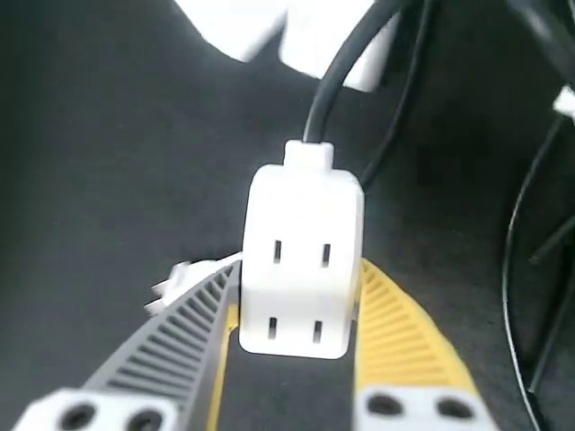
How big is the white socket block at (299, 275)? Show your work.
Actual size ≈ 5.8 cm
Edge pixels: (294, 355), (310, 144)
Apparent size = √((310 − 294)² + (355 − 144)²) = 212 px
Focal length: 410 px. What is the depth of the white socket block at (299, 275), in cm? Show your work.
Depth = focal length × actual size / apparent size = 410 × 5.8 / 212 = 11.2 cm
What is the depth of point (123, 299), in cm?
21.8
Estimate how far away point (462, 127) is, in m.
0.138
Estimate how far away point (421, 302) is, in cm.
15.3
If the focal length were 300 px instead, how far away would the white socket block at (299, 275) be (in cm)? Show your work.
Depth = focal length × actual size / apparent size = 300 × 5.8 / 212 = 8.2 cm
